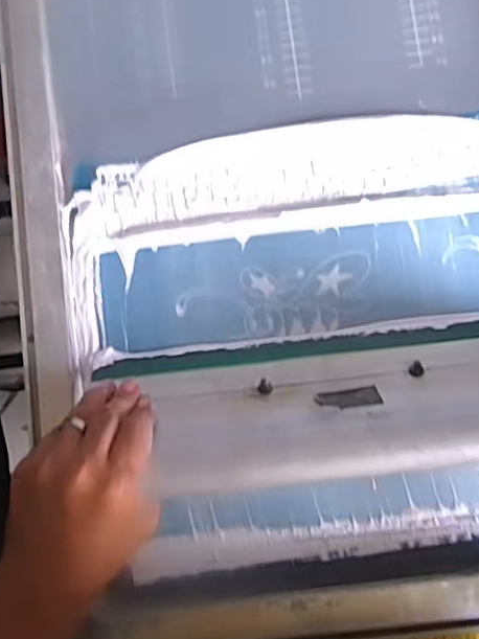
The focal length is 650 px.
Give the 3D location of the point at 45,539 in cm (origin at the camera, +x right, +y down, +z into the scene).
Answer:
(-11.0, 12.1, 37.0)

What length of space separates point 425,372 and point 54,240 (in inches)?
10.99

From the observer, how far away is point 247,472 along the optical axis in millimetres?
389

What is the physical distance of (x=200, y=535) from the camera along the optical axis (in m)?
0.487

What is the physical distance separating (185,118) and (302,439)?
0.866 ft

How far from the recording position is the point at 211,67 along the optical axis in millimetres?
501

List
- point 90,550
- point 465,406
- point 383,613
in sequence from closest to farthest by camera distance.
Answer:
point 90,550, point 465,406, point 383,613

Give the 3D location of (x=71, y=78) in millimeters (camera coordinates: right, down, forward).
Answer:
(-137, -195, 500)

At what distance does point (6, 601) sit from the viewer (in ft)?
1.228

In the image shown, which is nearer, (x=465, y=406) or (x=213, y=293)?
(x=465, y=406)

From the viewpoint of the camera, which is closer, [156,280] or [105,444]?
[105,444]

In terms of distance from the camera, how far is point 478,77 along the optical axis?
0.505 m

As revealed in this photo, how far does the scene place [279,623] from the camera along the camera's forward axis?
46.1 centimetres

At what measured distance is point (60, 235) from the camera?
47.1 centimetres

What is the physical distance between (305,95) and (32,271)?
253 millimetres

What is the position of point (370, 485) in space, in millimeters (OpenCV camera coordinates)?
(94, 119, 493)

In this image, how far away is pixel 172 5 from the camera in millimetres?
503

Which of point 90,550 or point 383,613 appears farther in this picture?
point 383,613

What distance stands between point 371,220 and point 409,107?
0.322ft

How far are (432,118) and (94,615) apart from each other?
0.442m

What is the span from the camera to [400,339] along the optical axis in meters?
0.478

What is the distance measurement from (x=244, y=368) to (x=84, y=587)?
170 mm

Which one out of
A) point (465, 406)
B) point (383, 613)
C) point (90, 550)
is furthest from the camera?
point (383, 613)
